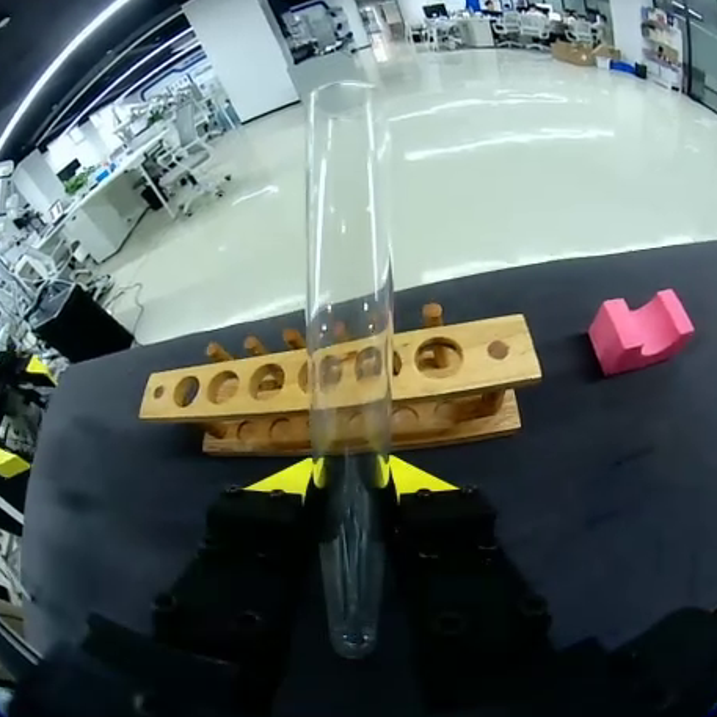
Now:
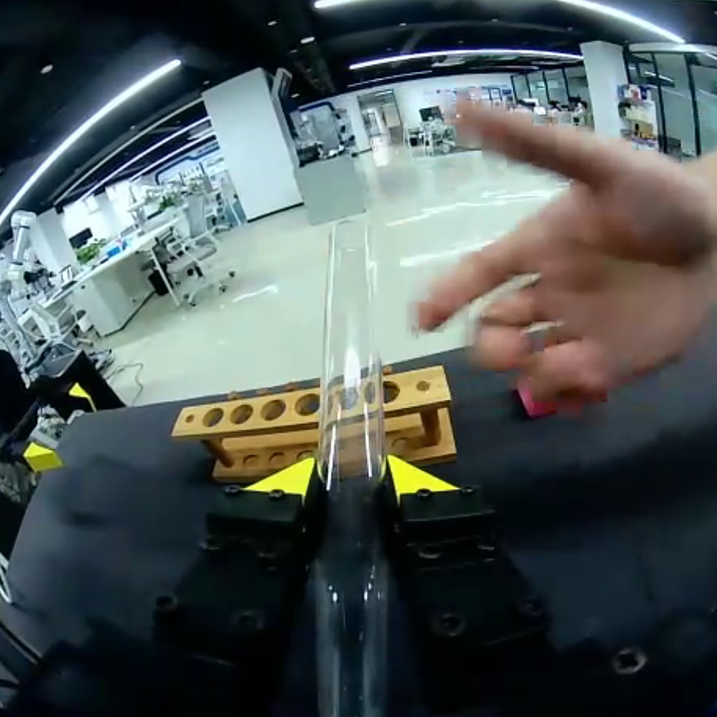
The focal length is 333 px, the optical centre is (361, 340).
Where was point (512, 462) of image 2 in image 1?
[582, 437]
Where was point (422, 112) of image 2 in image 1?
[426, 9]
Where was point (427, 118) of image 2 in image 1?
[431, 15]
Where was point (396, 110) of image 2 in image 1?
[396, 8]
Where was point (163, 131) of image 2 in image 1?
[144, 49]
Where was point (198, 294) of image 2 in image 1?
[194, 202]
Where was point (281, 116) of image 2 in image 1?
[271, 17]
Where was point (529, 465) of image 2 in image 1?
[601, 443]
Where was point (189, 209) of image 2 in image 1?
[177, 119]
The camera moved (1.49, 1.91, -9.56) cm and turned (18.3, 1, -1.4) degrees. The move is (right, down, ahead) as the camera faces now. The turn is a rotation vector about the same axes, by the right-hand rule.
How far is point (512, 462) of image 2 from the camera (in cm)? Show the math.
Same point in image 1: (582, 437)
Lens distortion: too large to triangulate
Depth by eye: about 24.8 cm
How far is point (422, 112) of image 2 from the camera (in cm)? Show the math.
Same point in image 1: (426, 9)
Lens distortion: too large to triangulate
Depth by eye: about 533.6 cm
